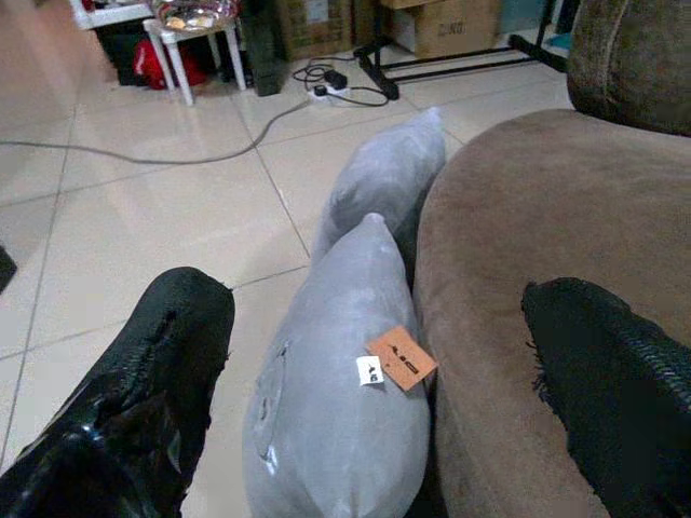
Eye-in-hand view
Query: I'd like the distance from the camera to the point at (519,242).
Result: about 34.5 centimetres
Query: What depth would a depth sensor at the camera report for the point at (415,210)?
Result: about 49.3 centimetres
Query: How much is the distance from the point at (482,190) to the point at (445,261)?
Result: about 9.6 centimetres
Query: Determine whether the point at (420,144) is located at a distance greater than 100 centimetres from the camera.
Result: nope
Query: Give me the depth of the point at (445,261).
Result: about 36.2 centimetres
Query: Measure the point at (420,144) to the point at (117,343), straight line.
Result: about 49.9 centimetres
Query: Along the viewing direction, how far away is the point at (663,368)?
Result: about 6.3 centimetres
